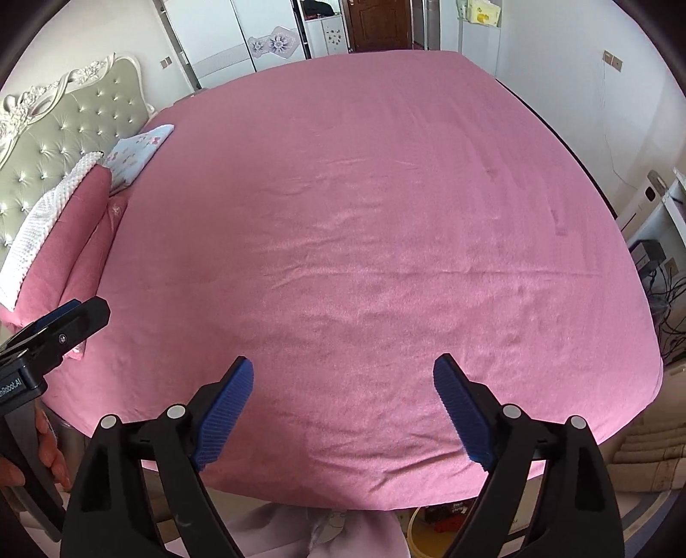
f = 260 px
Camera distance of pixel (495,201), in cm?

I'd say 47.2 centimetres.

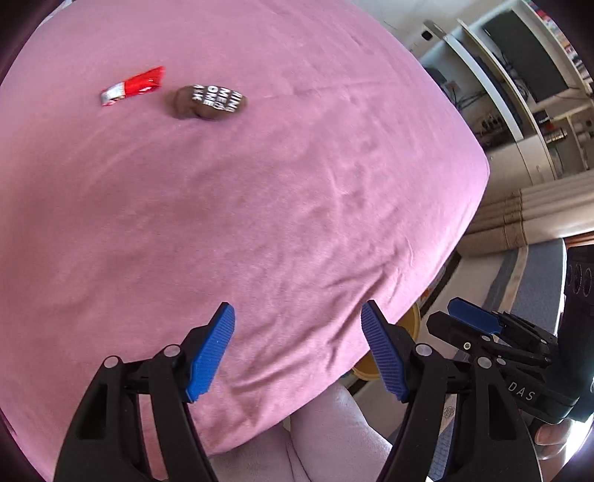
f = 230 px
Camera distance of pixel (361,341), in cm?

I'd say 26.8 centimetres.

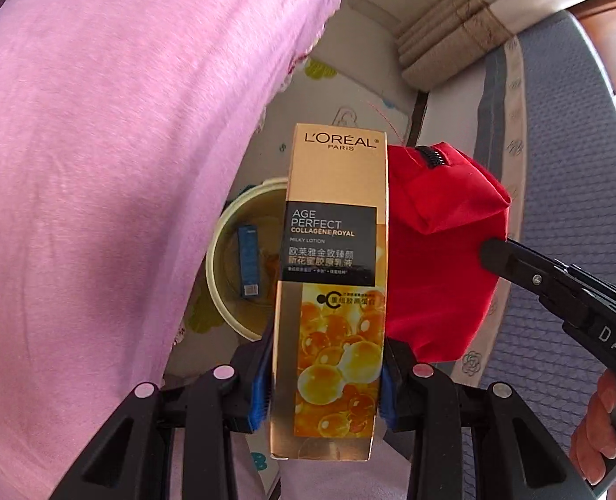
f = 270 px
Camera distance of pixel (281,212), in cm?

I'd say 61.9 centimetres.

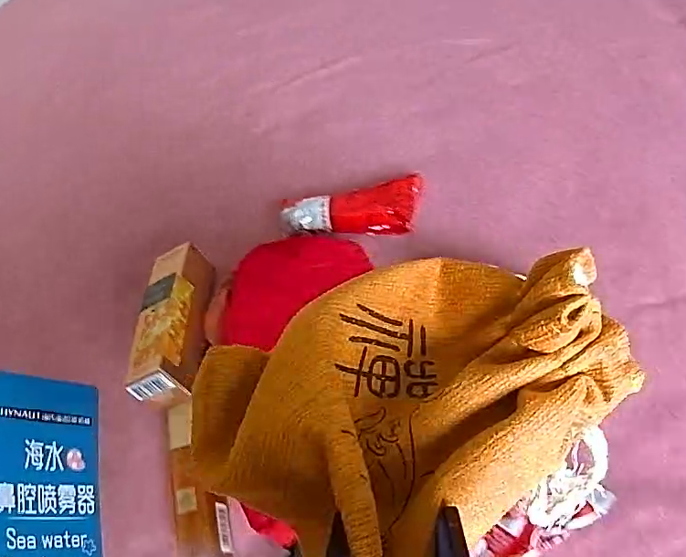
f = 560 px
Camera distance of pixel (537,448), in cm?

I'd say 11.3 centimetres.

